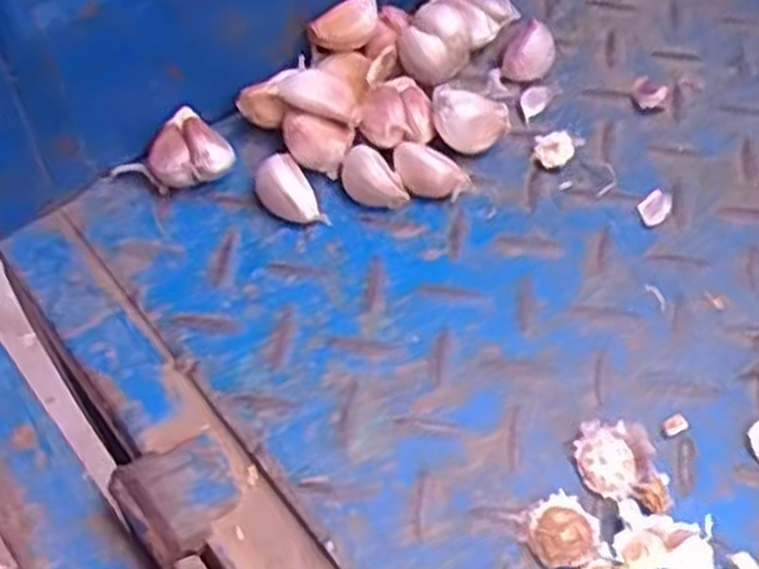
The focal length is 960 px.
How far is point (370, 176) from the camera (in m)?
0.405
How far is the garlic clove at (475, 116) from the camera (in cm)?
42.4
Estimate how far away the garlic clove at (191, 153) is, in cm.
41.5
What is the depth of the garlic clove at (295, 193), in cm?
40.7
